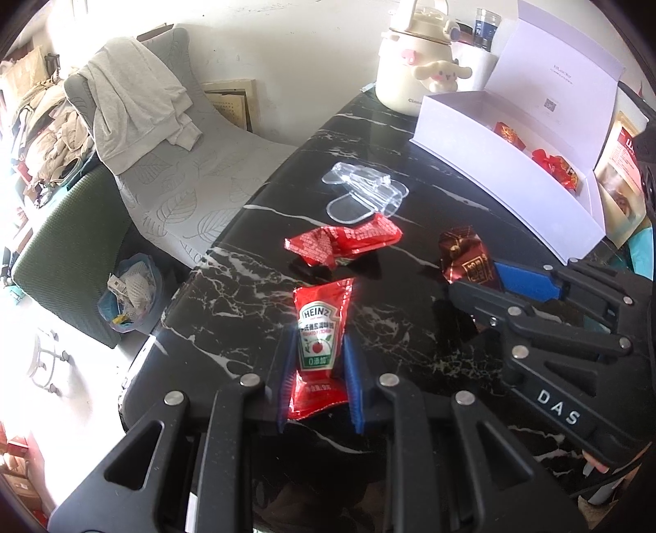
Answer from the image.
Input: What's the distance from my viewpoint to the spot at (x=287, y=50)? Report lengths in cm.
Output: 53.7 centimeters
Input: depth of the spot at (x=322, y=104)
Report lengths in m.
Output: 0.657 meters
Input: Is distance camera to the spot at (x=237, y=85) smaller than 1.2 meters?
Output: yes
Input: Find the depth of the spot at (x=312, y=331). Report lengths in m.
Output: 0.116 meters
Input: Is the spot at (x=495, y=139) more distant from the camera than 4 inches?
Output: yes
